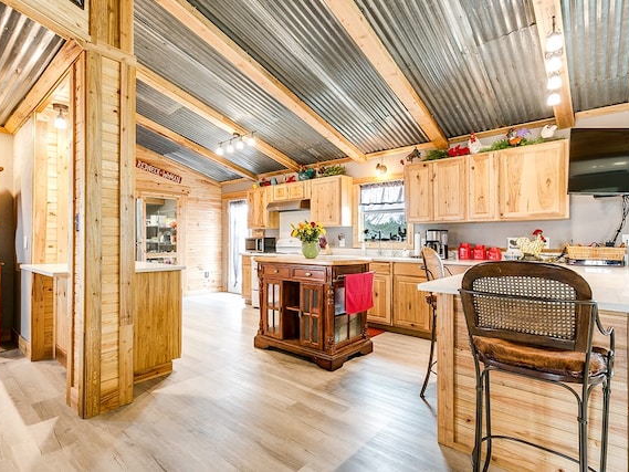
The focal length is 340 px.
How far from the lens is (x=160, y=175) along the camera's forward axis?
6996 millimetres

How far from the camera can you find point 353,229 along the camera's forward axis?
585 cm

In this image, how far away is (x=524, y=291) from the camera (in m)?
1.42

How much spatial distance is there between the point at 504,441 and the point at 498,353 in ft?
2.47

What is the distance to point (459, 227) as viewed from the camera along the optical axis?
4735 mm

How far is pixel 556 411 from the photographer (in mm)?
1729

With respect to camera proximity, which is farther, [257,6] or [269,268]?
[269,268]

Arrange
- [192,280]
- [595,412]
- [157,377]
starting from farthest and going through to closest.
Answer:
[192,280] → [157,377] → [595,412]

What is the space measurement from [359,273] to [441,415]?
1.65 meters

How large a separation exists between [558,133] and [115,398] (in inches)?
205

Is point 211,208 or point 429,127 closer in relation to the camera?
point 429,127

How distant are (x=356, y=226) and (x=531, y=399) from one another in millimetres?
4164

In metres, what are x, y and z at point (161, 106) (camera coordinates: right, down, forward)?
(-2.40, -2.03, 5.24)

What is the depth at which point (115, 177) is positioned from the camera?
8.02ft

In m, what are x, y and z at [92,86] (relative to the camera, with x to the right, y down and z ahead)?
(-1.55, -1.04, 2.31)

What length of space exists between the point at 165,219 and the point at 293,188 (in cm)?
313

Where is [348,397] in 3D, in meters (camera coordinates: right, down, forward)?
(0.27, 1.27, 2.67)

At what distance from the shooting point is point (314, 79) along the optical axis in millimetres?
3992

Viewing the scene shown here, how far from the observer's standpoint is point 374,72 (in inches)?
148

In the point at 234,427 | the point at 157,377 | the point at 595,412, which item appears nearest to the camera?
the point at 595,412

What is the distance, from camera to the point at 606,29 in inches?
115

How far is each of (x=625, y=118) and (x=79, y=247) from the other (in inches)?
211
